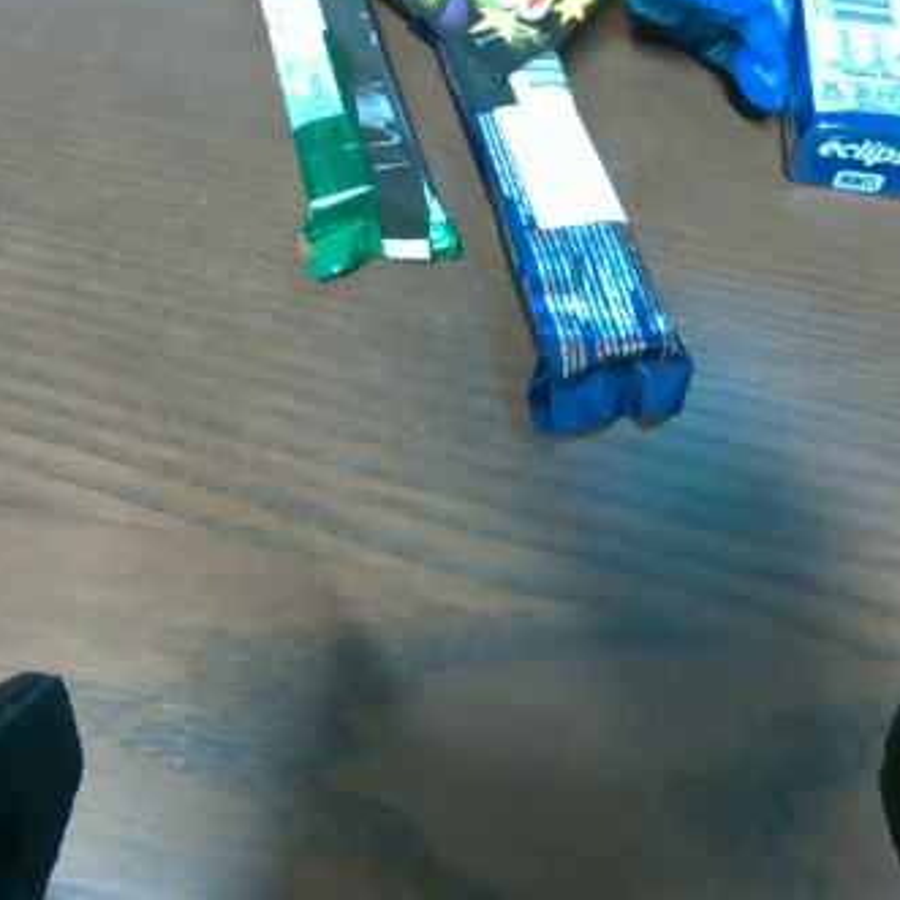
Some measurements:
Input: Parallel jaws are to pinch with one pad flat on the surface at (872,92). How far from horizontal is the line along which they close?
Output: 90 degrees
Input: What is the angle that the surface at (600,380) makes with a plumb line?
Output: 24 degrees
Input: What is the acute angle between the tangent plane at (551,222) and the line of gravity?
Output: 89 degrees
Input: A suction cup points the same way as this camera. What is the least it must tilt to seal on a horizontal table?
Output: 26 degrees
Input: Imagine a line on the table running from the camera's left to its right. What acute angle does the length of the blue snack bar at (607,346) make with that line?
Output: 78 degrees
